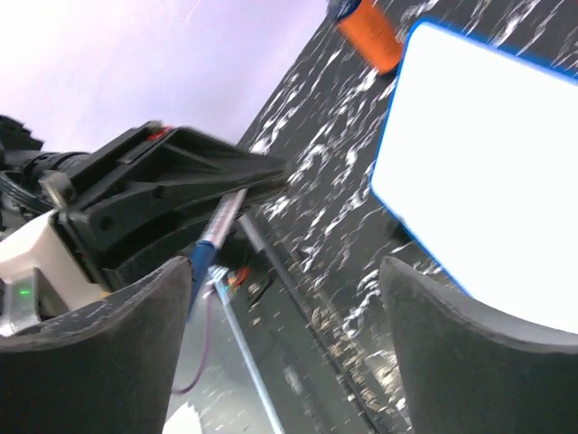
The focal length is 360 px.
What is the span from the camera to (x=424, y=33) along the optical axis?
33.9 cm

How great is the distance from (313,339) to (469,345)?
43.6 centimetres

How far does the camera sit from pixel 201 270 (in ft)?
0.552

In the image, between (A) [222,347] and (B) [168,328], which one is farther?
(A) [222,347]

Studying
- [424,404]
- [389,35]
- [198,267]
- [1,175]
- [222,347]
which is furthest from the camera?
[222,347]

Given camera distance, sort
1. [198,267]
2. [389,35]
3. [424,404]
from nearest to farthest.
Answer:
[424,404] → [198,267] → [389,35]

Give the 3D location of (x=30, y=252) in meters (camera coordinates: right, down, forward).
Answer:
(-0.126, 0.015, 0.168)

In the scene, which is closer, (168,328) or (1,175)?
(168,328)

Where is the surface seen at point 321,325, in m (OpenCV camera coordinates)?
(0.040, 0.146, 0.496)

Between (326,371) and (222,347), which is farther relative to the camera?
(222,347)

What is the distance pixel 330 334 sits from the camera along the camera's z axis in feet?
1.575

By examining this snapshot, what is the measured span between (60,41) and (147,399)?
0.728m

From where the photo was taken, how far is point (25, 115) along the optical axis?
0.657 meters

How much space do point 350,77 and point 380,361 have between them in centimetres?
46.2

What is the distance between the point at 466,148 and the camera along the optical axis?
32.1 centimetres

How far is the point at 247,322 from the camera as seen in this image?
595 millimetres

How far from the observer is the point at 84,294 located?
0.199m

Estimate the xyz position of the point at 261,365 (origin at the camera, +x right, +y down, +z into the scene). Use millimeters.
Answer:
(-48, 222, 541)

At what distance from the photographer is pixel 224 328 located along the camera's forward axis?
0.630 meters

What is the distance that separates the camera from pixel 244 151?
0.231m

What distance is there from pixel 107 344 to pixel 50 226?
12.8 cm

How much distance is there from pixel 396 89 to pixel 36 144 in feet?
1.154

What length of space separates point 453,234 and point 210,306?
1.573 ft
